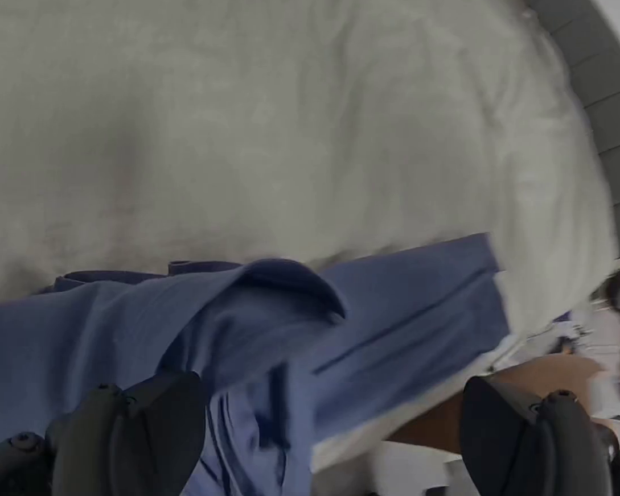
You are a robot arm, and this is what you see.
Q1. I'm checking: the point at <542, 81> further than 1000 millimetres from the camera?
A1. no

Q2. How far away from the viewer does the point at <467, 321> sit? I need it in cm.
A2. It's roughly 26.2 centimetres from the lens.

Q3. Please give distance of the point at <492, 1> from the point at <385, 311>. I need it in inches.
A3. It's about 38.3 inches.

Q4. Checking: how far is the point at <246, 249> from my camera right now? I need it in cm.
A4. Roughly 20.2 centimetres from the viewpoint.

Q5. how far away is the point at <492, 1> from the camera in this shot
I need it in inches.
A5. About 25.1 inches from the camera.

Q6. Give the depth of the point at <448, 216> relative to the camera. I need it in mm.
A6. Roughly 310 millimetres from the viewpoint.

